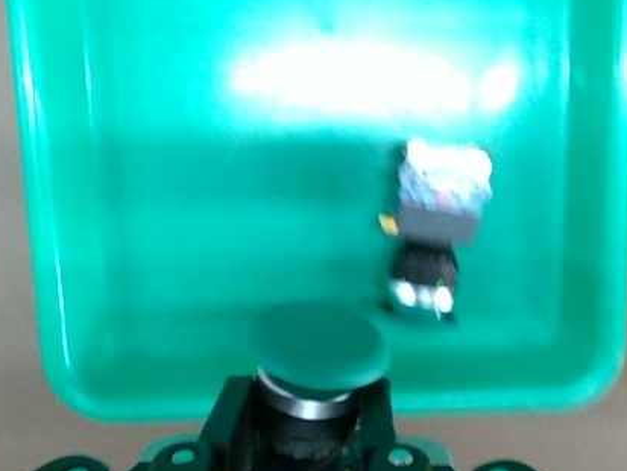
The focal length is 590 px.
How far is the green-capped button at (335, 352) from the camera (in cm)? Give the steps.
Real size: about 3.5 cm
Endpoints: (252, 345), (387, 357)
Size in the image = sqrt((387 - 252)^2 + (357 - 345)^2) = 136 px
Depth = focal length * real size / size in the image = 590 * 3.5 / 136 = 15.2 cm
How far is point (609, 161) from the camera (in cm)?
24.7
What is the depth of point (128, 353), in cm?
27.3
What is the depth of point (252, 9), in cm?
25.6
